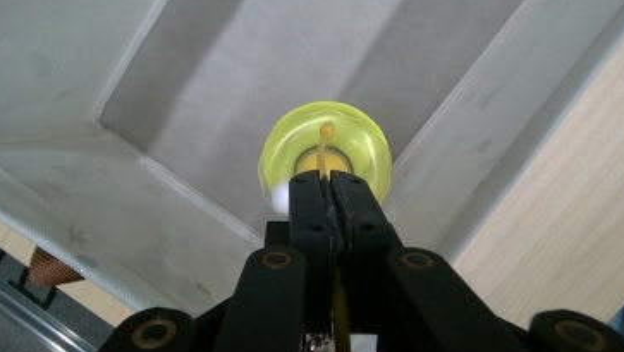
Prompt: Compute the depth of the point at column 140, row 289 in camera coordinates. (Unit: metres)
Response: Depth: 0.190 metres.

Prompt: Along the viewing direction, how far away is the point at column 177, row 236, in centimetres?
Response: 27.5 centimetres.

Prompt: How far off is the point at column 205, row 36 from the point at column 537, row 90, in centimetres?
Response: About 27.6 centimetres.

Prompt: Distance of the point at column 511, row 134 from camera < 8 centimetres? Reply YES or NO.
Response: NO

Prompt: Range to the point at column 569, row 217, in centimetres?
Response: About 36.4 centimetres.

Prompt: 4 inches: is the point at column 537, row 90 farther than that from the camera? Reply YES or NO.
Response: YES

